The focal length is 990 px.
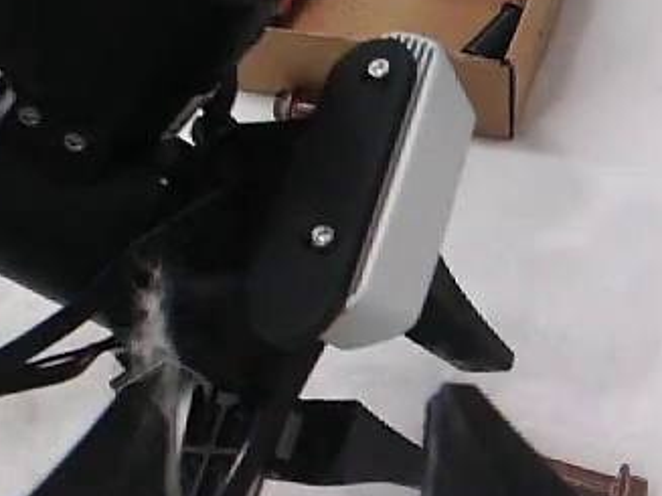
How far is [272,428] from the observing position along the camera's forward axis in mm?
243

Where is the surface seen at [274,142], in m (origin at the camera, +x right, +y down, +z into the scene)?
(-0.014, -0.025, 0.234)

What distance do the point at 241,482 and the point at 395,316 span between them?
0.244 ft

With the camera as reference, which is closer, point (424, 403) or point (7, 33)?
point (7, 33)

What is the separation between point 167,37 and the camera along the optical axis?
0.601 feet

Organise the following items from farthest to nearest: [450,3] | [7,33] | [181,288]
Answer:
[450,3], [181,288], [7,33]

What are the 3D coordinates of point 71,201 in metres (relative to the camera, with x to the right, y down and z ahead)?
(-0.057, -0.010, 0.215)

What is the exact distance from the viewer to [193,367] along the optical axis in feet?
0.755

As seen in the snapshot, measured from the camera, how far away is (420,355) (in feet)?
1.304

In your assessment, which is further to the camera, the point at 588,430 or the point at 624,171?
the point at 624,171

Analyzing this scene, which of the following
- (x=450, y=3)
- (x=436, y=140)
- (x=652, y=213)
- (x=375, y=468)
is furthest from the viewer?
(x=450, y=3)

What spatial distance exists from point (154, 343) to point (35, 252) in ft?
0.112

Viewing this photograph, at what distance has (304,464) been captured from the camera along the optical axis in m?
0.265

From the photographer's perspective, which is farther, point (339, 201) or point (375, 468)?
point (375, 468)

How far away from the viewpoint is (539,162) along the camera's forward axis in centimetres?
44.0

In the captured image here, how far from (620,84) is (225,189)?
280mm

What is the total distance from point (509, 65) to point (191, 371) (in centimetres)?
23.4

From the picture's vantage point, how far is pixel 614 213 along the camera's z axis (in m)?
0.420

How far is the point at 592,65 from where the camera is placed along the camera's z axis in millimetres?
466

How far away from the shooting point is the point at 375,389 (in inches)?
15.44

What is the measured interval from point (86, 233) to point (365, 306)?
0.241 feet

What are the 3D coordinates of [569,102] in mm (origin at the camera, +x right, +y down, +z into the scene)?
(110, -67, 455)

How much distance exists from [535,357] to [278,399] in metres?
0.174
